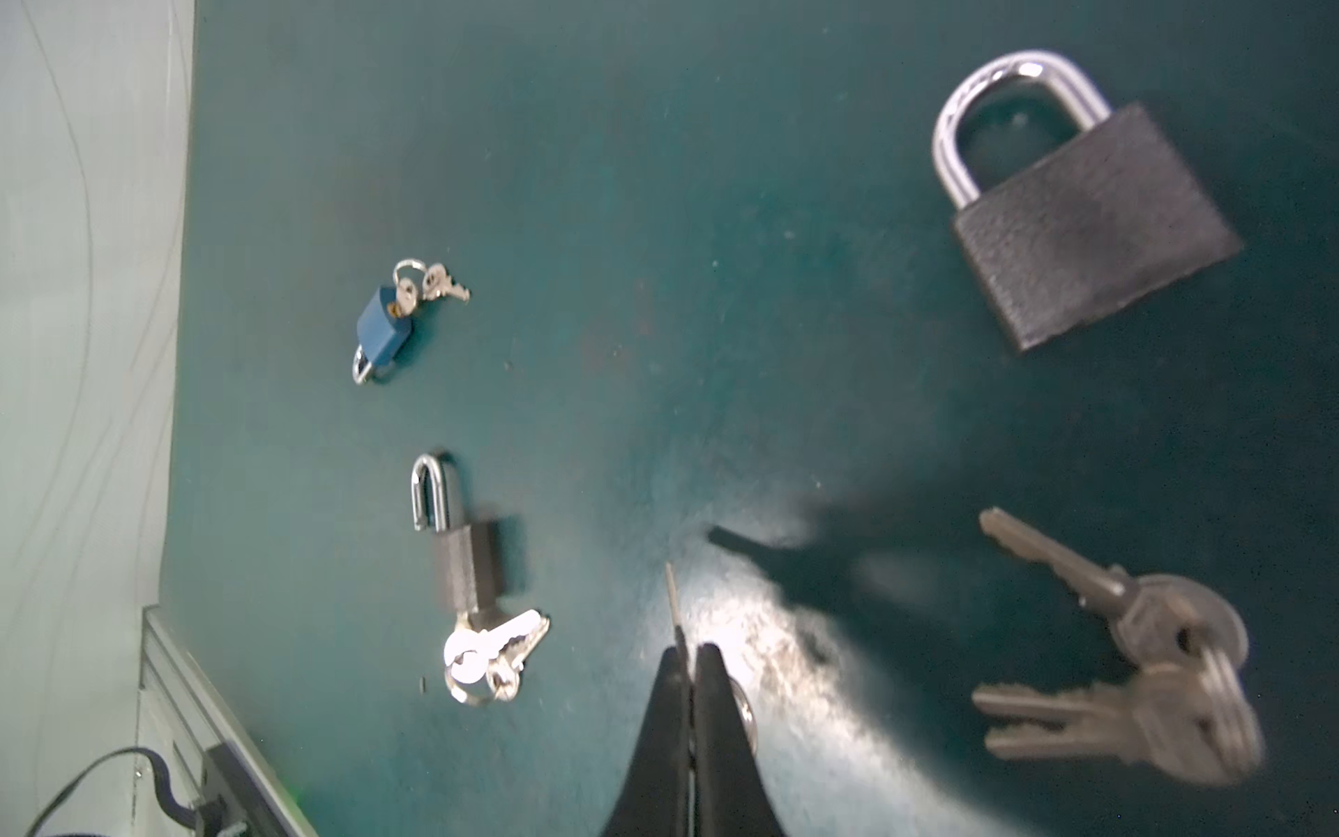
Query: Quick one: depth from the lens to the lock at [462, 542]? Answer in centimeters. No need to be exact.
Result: 17 cm, roughly.
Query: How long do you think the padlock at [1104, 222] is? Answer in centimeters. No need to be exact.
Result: Probably 5 cm.
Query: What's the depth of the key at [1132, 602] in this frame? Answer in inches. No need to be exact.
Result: 3 in.
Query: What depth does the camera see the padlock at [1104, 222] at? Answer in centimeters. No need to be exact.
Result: Estimated at 8 cm.
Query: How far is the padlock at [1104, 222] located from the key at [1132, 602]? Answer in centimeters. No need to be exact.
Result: Just about 6 cm.
